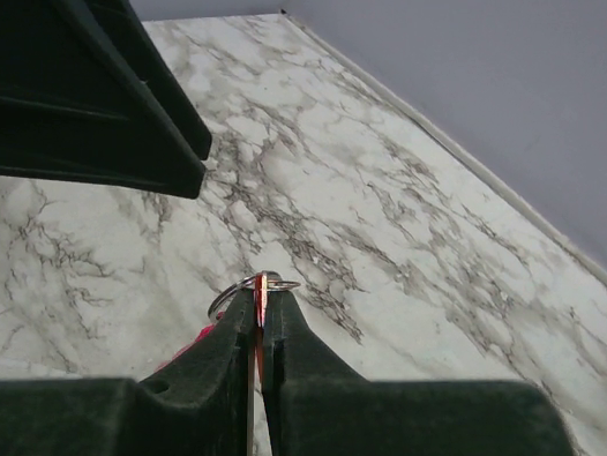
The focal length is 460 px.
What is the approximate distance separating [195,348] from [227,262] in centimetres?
31.2

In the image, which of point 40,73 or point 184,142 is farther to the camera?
point 184,142

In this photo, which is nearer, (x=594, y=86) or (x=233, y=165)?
(x=233, y=165)

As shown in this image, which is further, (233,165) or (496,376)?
(233,165)

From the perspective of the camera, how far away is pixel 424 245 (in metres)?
0.493

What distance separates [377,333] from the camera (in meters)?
0.398

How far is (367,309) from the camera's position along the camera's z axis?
1.351 feet

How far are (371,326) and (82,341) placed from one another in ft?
0.768

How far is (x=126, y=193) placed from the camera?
423 mm

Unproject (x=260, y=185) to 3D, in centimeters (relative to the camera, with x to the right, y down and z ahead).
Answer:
(-4.6, -4.5, 48.4)

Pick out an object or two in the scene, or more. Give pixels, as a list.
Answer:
- key (259, 335)

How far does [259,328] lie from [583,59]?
57.1cm

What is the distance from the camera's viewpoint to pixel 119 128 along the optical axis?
0.153 metres

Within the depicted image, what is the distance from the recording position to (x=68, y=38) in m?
0.137

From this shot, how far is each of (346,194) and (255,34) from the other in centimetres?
36.1

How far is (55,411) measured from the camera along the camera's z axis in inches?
1.24

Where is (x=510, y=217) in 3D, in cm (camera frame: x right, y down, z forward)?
(25.9, -1.3, 57.7)

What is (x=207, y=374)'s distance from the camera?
7.9 centimetres
